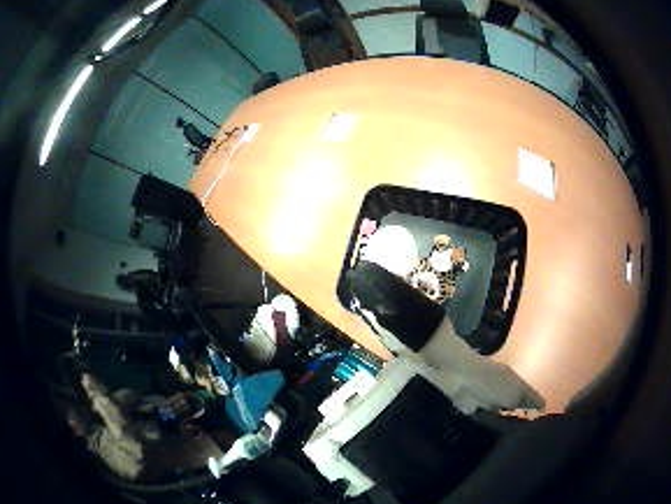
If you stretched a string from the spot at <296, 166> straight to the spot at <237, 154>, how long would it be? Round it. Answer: 70 centimeters
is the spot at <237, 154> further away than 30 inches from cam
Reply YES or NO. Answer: YES
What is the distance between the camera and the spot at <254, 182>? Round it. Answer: 85 centimeters
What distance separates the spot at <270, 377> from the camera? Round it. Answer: 47 centimeters
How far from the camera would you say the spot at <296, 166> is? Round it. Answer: 72 centimeters
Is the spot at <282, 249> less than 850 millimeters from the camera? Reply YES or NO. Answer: YES
